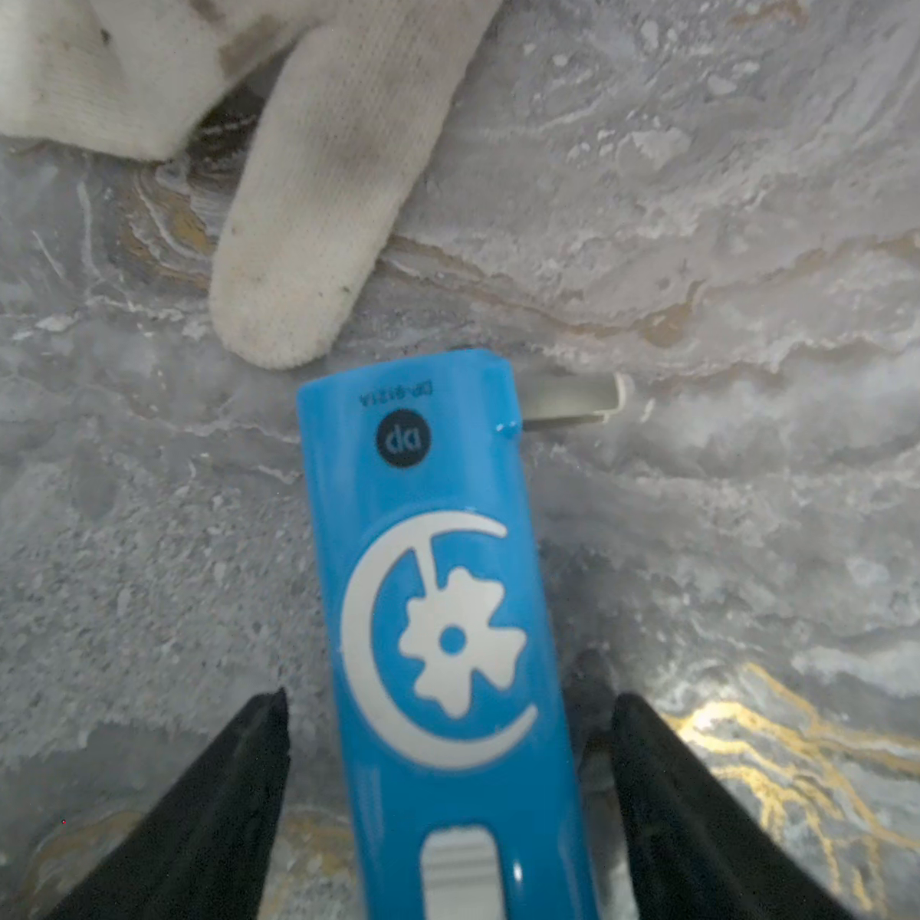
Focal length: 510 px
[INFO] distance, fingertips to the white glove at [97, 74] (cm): 14.0
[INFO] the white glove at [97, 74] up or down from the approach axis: up
